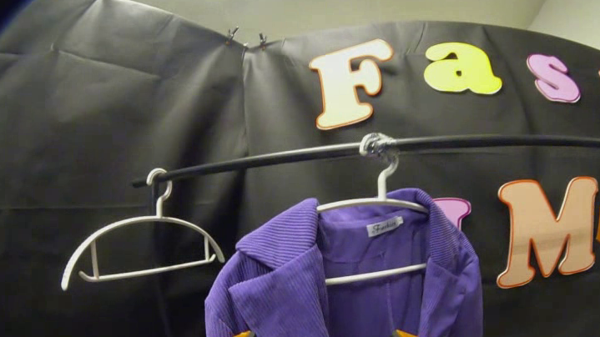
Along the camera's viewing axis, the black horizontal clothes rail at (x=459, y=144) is 27.3 centimetres out.
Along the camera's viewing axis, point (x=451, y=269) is 25.4 centimetres out.
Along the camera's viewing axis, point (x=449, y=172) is 55.6 centimetres out.
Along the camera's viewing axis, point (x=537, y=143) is 23.2 centimetres out.
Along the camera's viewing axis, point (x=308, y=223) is 22.3 centimetres out.
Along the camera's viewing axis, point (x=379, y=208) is 29.6 centimetres out.
